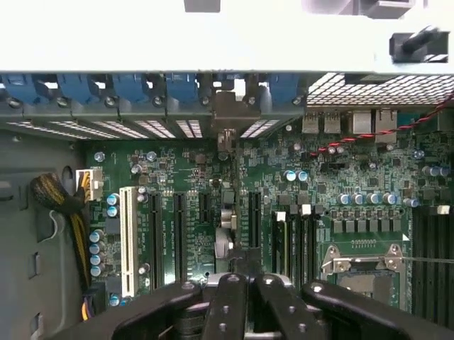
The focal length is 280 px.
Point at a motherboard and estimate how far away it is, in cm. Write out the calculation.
Position in the image: (325, 207)
Edge pixels: (90, 208), (412, 213)
Apparent size = √((412 - 90)² + (213 - 208)²) = 322 px
Actual size ≈ 27.2 cm
Depth = focal length × actual size / apparent size = 280 × 27.2 / 322 = 23.7 cm
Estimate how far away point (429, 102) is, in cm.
19.7
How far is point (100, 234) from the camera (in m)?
0.222
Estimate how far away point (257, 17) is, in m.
0.081
